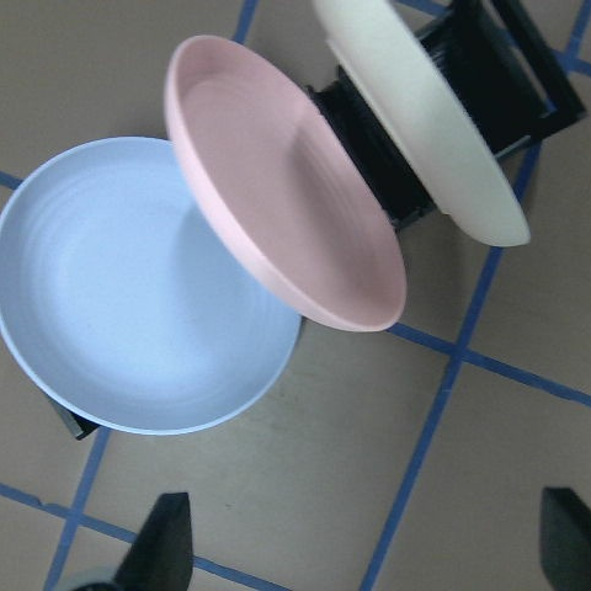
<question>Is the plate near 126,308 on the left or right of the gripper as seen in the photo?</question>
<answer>left</answer>
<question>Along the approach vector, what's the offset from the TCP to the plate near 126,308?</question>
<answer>Something like 25.8 cm.</answer>
